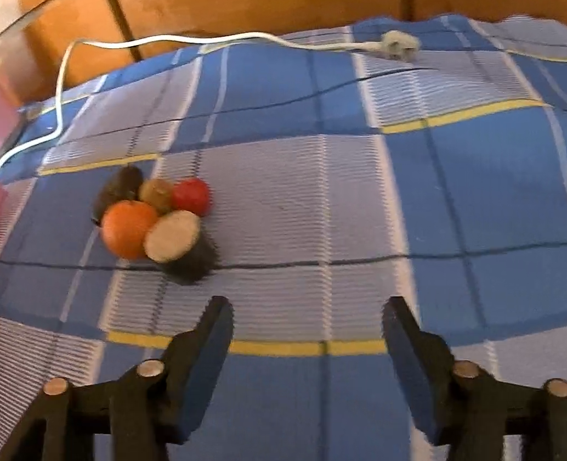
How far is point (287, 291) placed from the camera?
17.2 centimetres

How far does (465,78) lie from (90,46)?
0.499 meters

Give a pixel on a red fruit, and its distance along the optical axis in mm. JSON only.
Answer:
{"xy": [192, 196], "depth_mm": 204}

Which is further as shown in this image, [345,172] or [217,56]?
[217,56]

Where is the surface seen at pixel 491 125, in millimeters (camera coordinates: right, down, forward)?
(142, -71, 191)

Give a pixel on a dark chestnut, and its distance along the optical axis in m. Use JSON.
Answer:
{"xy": [120, 186], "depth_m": 0.210}

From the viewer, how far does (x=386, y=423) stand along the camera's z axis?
12.2 centimetres

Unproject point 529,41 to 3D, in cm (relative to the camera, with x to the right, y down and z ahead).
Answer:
(29.8, -22.8, 28.2)

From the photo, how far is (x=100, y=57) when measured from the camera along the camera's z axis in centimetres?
41.1

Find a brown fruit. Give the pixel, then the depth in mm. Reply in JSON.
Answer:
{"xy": [157, 194], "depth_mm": 206}

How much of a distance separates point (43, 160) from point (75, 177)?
8.9 centimetres

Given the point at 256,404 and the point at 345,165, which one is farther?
the point at 345,165

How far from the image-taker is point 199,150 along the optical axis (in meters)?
0.255

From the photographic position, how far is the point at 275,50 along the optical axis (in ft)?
0.946

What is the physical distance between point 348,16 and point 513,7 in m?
0.236

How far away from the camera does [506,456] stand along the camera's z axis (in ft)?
0.316

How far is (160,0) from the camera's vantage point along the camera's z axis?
34.8cm

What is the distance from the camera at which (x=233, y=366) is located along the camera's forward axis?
15.2 cm

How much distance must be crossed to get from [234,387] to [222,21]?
16.39 inches
